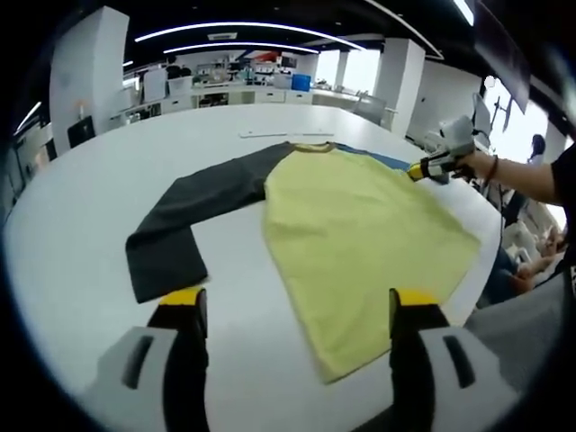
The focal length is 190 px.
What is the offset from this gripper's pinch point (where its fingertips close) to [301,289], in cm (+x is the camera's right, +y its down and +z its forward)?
(0.7, 2.4, 4.7)

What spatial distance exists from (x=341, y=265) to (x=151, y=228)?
0.238 m

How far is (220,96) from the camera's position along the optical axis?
402.4 centimetres

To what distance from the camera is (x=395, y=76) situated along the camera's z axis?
10.085 ft

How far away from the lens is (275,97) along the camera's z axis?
6.922 feet

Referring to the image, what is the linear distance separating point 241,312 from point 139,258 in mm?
140

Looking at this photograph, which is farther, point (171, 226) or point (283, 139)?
point (283, 139)

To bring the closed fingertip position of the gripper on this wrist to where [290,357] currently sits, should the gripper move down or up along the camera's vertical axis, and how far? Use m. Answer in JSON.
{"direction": "down", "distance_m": 0.068}

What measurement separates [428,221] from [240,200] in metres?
0.316

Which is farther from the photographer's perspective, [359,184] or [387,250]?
[359,184]

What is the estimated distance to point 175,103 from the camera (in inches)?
62.59

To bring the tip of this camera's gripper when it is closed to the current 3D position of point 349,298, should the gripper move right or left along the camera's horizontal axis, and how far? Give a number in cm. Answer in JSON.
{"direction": "right", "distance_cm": 5.5}

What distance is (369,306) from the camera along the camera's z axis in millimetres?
160

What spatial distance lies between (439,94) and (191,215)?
18.043 ft

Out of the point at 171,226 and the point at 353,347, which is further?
the point at 171,226

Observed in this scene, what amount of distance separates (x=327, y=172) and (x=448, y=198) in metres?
0.334

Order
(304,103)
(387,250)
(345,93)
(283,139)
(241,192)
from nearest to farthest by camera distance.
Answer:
1. (387,250)
2. (241,192)
3. (283,139)
4. (304,103)
5. (345,93)

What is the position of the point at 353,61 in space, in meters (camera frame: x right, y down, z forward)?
(1.907, -5.009, 4.683)

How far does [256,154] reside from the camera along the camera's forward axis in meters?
0.382

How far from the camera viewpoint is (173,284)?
5.90 inches

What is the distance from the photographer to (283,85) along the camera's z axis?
2442 mm

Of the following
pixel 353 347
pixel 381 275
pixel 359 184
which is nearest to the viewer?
pixel 353 347

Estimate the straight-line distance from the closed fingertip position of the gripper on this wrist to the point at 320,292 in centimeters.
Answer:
6.0

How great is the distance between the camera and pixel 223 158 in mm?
362

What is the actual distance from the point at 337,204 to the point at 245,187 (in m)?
0.140

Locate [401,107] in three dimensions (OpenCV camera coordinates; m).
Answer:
(2.426, -2.382, 3.394)

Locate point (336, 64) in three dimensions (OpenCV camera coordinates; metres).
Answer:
(1.394, -5.140, 5.076)
